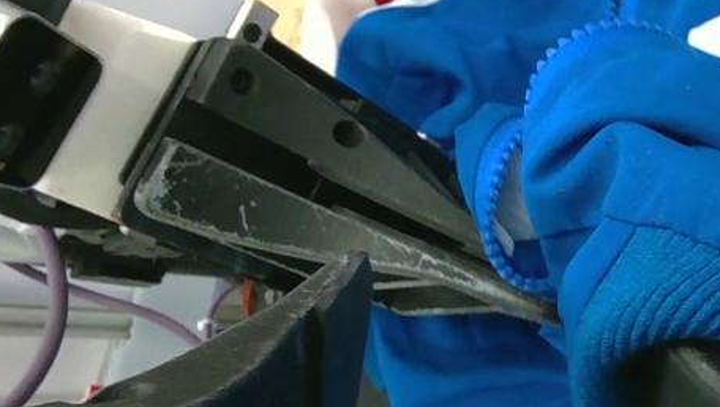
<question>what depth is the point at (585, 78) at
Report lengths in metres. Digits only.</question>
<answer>0.123</answer>
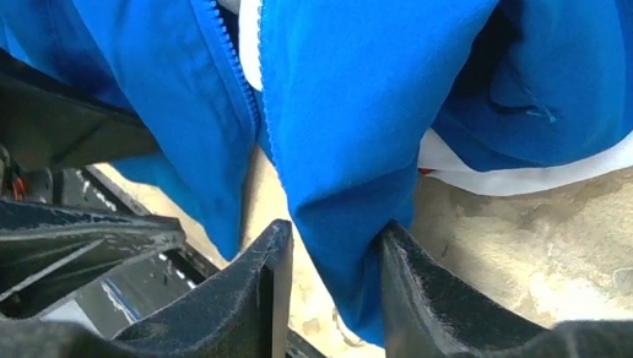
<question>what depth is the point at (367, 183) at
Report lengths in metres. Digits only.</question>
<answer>0.115</answer>
